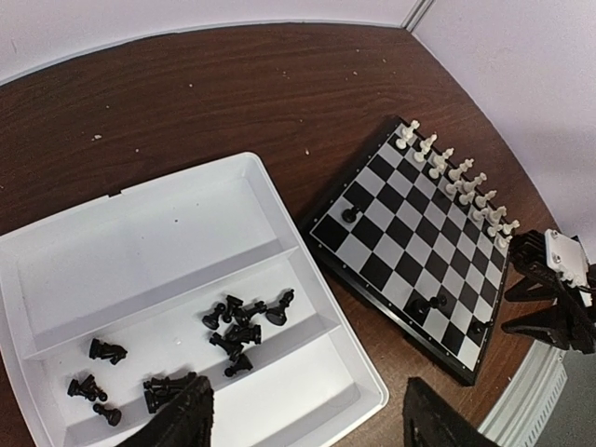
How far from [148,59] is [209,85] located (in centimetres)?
10.8

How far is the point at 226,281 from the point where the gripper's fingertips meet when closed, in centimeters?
18.7

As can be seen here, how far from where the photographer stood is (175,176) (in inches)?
10.41

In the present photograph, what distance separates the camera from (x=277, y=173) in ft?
1.15

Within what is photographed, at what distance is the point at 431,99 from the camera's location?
55.0 centimetres

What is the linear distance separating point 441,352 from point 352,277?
0.14m

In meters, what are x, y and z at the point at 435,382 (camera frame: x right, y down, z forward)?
(0.148, 0.171, 0.310)

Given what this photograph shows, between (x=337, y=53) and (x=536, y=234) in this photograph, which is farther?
(x=337, y=53)

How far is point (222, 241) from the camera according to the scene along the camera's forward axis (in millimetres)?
293

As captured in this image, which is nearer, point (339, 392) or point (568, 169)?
point (339, 392)

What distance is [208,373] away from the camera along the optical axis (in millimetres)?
239

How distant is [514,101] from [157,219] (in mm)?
767

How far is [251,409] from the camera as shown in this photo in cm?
23.9

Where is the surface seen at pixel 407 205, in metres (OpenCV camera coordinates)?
(0.126, -0.033, 0.375)

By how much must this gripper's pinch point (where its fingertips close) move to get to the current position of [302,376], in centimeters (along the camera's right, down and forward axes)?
(-0.4, 7.9, 17.3)

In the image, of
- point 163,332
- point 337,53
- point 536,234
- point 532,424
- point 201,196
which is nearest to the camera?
point 536,234

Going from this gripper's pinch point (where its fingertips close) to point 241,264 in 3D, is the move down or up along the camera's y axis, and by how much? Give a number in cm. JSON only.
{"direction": "up", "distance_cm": 2.2}

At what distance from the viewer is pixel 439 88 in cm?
58.4

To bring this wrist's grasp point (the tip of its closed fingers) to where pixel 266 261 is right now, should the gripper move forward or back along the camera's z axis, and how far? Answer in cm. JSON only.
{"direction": "forward", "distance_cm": 18.2}

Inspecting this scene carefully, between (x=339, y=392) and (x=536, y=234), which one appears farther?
(x=339, y=392)

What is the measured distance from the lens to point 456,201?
415 millimetres

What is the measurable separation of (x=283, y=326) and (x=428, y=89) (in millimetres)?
542

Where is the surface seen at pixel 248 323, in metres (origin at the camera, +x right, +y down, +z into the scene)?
(-0.050, 0.080, 0.263)

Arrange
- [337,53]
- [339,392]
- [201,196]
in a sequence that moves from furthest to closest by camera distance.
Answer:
[337,53] > [201,196] > [339,392]

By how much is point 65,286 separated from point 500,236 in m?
0.56

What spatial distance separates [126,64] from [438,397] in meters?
0.48

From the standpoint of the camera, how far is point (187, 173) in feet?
0.88
